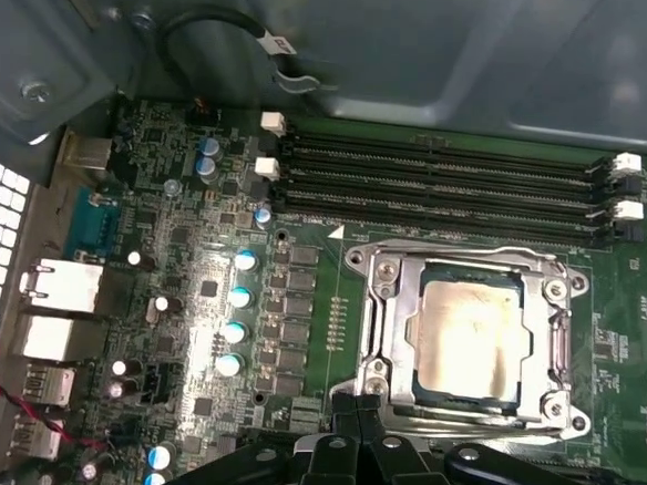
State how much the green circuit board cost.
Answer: The photo doesn't show what the circuit board cost, so I can't tell.
Depth estimate for the spot at pixel (389, 308), please. [cm]
Answer: about 17.5cm
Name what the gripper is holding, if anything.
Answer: Nothing, as far as can be seen.
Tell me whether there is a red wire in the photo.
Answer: Yes, there is a red wire at the lower left.
